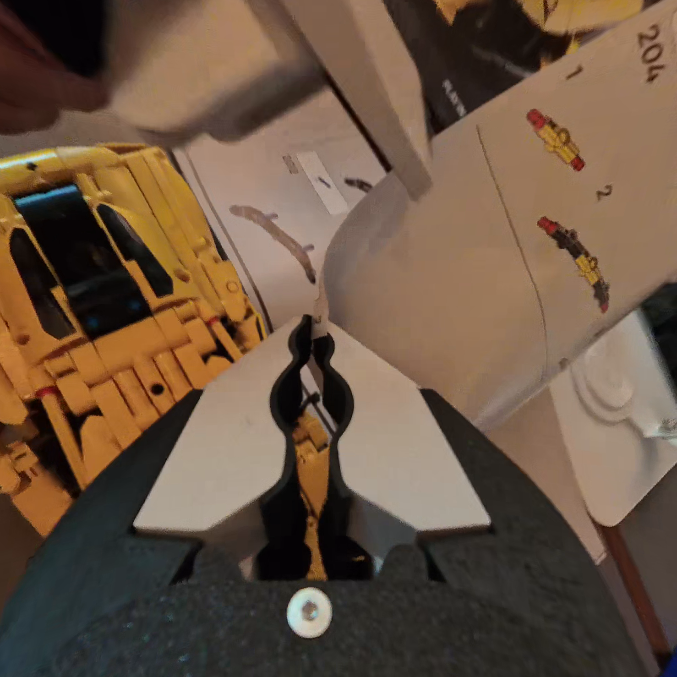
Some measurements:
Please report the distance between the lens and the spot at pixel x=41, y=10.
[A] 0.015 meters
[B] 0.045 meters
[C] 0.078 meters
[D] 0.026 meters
[C]
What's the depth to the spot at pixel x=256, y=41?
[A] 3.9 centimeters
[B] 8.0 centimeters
[B]
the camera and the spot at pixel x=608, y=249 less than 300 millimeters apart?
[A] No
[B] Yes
[B]
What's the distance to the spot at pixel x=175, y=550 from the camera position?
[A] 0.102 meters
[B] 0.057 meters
[B]
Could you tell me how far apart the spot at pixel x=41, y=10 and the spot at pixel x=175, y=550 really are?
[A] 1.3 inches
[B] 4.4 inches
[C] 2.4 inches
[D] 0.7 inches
[B]
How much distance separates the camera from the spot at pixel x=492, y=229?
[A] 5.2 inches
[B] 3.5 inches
[A]
